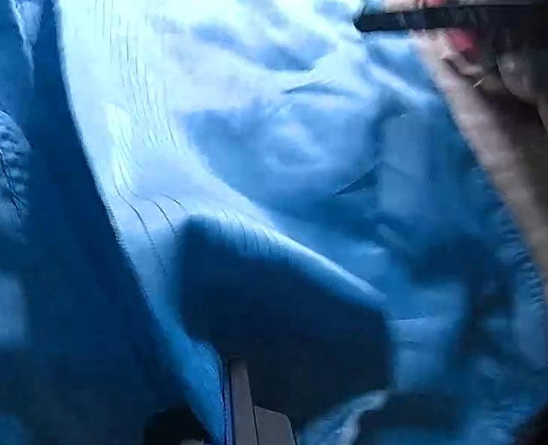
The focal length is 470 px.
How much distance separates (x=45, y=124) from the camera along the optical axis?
0.154 meters

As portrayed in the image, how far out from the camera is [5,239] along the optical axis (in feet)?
0.439

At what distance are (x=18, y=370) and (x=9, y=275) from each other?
0.031 meters

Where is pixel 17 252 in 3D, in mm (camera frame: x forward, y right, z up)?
(135, -83, -9)

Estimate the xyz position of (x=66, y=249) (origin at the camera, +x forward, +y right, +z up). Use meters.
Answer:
(0.143, -0.068, -0.009)

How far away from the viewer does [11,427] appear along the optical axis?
119 mm

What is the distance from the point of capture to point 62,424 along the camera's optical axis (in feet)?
0.413

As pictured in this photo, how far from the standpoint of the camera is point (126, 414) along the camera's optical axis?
13.5 centimetres

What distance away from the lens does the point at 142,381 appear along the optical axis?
141mm

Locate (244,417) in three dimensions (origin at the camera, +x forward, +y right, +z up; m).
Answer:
(0.093, -0.006, -0.041)

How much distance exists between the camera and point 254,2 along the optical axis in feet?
0.782

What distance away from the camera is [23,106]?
0.504 feet

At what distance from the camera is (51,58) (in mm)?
161

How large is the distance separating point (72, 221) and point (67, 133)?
0.033 metres
